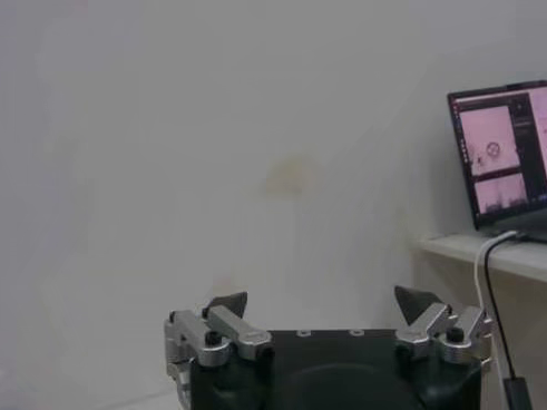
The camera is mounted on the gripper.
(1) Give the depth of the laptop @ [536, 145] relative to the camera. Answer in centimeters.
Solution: 65.8
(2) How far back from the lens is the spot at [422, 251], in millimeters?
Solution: 712
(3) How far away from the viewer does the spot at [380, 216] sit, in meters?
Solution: 0.697
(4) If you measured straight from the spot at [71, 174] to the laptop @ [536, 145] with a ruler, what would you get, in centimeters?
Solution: 82.8
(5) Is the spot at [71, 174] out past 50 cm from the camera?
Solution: yes
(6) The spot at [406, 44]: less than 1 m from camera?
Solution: yes
